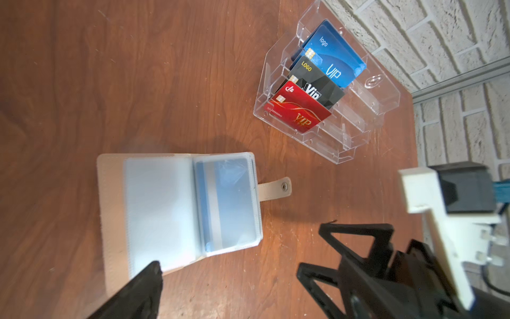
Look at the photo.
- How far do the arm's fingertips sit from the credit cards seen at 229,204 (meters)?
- 0.104 meters.
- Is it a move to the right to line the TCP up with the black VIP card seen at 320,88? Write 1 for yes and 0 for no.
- 1
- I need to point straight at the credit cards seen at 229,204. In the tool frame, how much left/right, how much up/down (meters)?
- Left by 0.024 meters and down by 0.037 meters.
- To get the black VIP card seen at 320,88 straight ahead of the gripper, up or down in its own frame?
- Up.
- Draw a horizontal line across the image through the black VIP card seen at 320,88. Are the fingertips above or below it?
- Below.
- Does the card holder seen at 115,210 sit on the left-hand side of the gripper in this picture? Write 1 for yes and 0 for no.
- 1
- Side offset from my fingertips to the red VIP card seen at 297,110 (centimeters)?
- Right by 6.9 centimeters.
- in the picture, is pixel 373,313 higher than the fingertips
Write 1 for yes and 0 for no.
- 0.
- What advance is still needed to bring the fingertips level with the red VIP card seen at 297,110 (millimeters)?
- 205 millimeters.
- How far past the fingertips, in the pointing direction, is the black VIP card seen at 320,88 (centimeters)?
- 19.8 centimeters.
